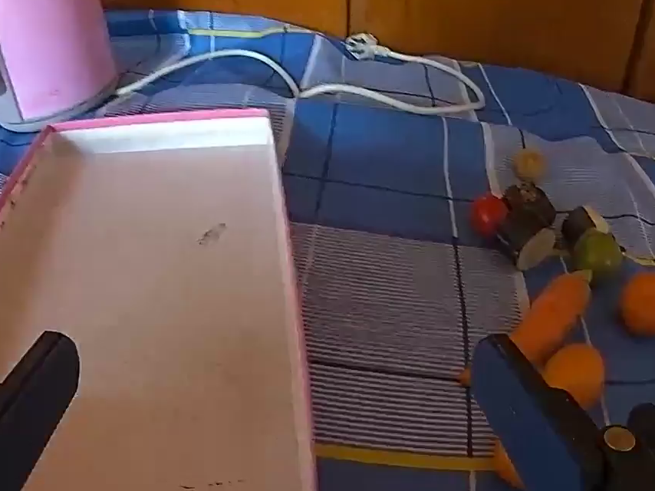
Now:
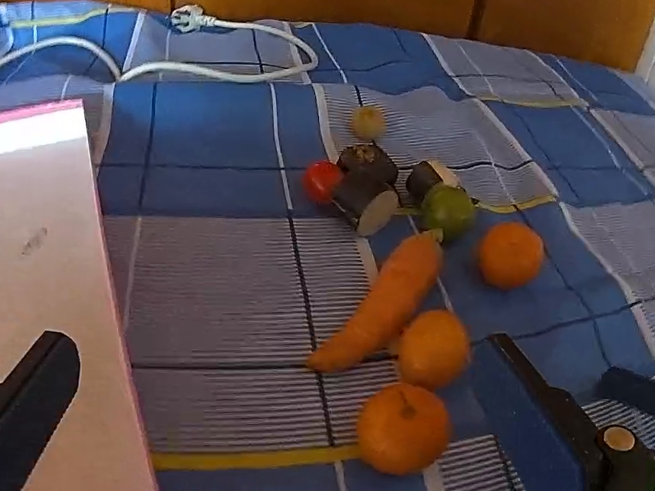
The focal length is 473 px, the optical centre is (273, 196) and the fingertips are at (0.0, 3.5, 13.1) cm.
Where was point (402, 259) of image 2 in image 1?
[553, 295]
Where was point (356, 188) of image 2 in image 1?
[518, 224]
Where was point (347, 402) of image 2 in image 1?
[489, 418]
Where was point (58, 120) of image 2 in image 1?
[243, 126]
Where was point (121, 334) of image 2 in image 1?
[297, 330]
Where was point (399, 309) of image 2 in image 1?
[546, 341]
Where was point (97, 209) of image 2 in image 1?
[282, 213]
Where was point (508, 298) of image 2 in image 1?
[642, 344]
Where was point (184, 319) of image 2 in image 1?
[352, 324]
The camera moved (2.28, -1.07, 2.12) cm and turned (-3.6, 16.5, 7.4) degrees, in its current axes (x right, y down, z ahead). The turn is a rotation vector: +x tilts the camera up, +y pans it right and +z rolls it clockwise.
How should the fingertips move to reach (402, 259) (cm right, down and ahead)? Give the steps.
Match in image 1: (553, 295)
Lens distortion: too large to triangulate
Depth by eye ≈ 23.9 cm
Right of the camera ≈ 6.7 cm
Down from the camera ≈ 3.3 cm
Offset = (right, down, depth) - fingertips = (6.7, 3.3, 23.9) - (0.0, 3.5, 13.1) = (6.7, -0.2, 10.8) cm
If I closed now, would that point be between the fingertips? no
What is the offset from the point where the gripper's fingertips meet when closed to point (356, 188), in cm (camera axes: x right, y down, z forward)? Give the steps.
Match in image 1: (518, 224)
Lens distortion: large, but it mostly cancels out here
With the camera's turn undone = (518, 224) rotated by (3.6, -16.5, -7.4) degrees = (364, 172)
Shift in y = 172 - 188 = -16 px
Pixels from centre = 172 - 196 = -24 px
Depth = (focal length * move down - pixels from centre * move ahead) / shift = (473 * (-1.07) - (-24) * 2.12) / (-16) = (-506.11 - (-50.88)) / (-16) = -455.23 / (-16) = 28.5 cm
Right of the camera = (x - centre x) * depth / focal length = (356 - 273) * 28.5 / 473 = 5.0 cm
Down from the camera = (y - centre y) * depth / focal length = (188 - 196) * 28.5 / 473 = -0.5 cm
Offset = (right, down, depth) - fingertips = (5.0, -0.5, 28.5) - (0.0, 3.5, 13.1) = (5.0, -4.0, 15.4) cm
If I closed now, would that point be between the fingertips? no
